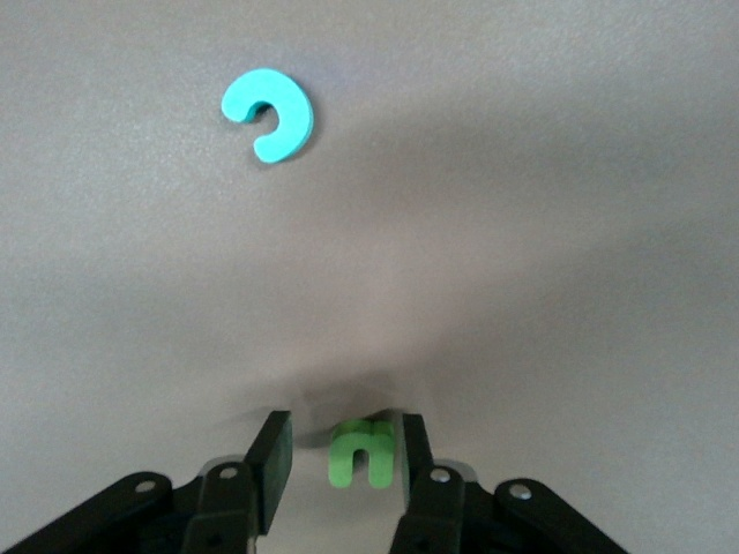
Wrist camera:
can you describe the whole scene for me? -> the camera is looking at a mostly bare, greyish surface with soft shadows across it. two black gripper fingers reach in from the bottom with a green, arch-shaped letter between them. a turquoise curved piece that looks like a letter c lies by itself towards the top left.
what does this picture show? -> a black two-fingered gripper over a plain greyish surface, with a green letter between its fingers and a turquoise c-shaped piece lying further away.
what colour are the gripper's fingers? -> they're black.
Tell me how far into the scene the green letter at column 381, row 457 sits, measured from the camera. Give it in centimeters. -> Approximately 15.4 centimetres
